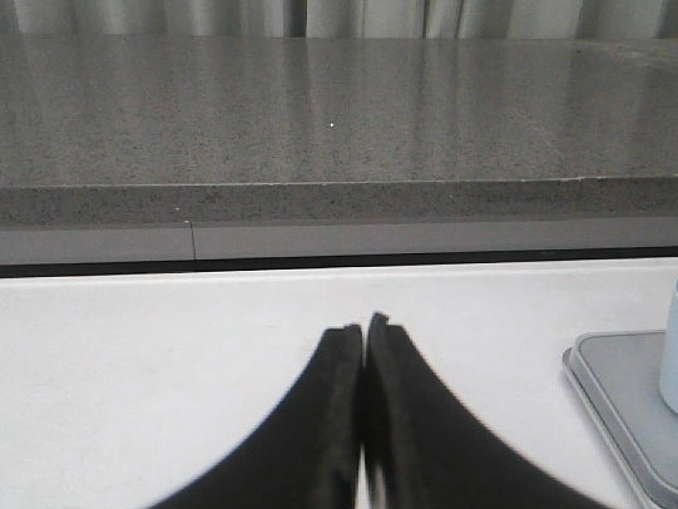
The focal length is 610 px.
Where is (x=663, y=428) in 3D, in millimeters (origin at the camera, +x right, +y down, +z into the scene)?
(209, 111, 396)

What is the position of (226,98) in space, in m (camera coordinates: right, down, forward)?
(-0.142, -0.197, 0.776)

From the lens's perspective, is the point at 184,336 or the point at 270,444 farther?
the point at 184,336

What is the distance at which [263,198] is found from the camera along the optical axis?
0.572 meters

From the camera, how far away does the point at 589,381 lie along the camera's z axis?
43.9cm

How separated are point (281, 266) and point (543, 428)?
0.294 meters

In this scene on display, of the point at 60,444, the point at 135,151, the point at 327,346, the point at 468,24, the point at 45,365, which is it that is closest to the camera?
the point at 327,346

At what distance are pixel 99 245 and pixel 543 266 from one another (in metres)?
0.437

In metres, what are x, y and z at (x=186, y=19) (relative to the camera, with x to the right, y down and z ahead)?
(-0.269, -0.414, 1.082)

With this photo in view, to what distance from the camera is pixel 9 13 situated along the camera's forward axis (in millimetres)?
1072

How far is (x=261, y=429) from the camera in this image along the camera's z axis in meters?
0.083

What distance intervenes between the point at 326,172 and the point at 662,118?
0.433 meters

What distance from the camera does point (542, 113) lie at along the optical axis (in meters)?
0.737

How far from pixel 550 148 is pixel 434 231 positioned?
0.526ft

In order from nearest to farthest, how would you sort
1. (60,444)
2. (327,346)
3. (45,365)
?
(327,346) < (60,444) < (45,365)

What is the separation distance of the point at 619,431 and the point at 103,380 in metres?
0.371

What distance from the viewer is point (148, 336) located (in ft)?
1.734

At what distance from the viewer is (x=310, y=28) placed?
42.78 inches

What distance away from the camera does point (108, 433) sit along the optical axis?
1.447ft

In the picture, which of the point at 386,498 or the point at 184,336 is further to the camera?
the point at 184,336

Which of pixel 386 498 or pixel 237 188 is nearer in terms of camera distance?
pixel 386 498

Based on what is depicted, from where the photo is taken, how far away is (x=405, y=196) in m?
0.577

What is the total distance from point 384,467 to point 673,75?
0.991 metres
